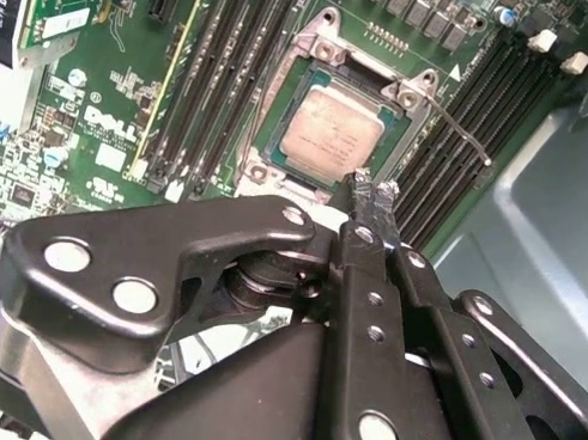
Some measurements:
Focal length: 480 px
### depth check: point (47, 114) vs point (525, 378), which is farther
Looks like point (47, 114).

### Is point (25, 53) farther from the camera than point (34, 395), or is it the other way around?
Looks like point (25, 53).

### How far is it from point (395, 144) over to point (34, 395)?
approx 0.205 m

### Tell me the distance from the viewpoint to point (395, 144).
0.244 m.

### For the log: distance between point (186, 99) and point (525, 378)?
Looks like 0.194 m.

